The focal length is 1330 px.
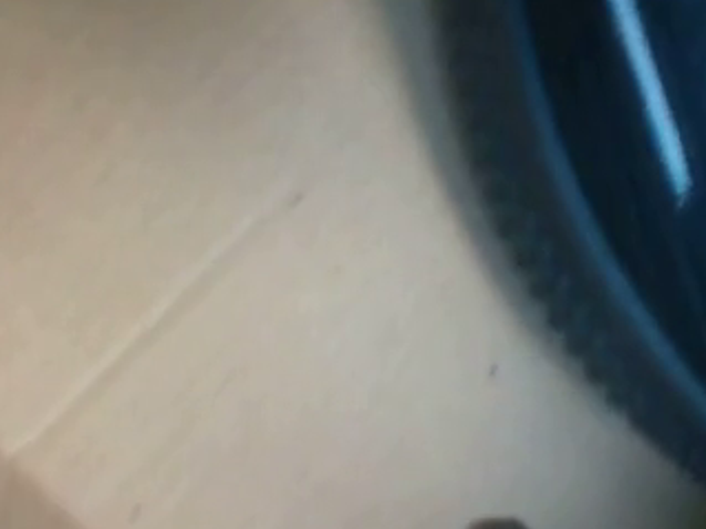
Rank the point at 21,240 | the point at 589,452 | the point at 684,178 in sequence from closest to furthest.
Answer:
the point at 684,178 → the point at 21,240 → the point at 589,452

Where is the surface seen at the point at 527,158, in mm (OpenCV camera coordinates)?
(23, -14, 182)

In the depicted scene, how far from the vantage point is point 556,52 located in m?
0.17

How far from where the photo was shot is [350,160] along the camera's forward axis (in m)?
0.20

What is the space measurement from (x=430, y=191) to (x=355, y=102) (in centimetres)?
1.7

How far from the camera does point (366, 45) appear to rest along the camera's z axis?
19.5 cm

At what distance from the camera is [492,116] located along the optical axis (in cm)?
18.6

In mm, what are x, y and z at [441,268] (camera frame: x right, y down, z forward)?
(13, 1, 200)

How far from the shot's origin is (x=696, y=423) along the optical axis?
7.34 inches

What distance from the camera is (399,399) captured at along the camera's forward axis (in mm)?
199

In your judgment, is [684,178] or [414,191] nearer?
[684,178]

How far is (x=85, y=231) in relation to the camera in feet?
0.61

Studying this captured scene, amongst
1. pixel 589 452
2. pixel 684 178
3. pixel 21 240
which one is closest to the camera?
pixel 684 178

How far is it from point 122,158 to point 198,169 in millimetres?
11

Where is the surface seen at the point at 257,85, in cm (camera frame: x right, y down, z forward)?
(-1.4, -2.5, 19.2)

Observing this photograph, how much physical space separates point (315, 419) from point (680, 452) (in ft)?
0.18

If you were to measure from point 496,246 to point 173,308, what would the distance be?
49 millimetres

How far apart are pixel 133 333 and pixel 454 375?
49 millimetres

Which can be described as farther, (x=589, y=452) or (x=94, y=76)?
(x=589, y=452)

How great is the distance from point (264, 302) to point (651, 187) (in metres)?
0.06

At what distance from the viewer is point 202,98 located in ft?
0.62

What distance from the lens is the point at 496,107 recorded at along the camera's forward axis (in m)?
0.18

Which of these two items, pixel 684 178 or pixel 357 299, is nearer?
pixel 684 178
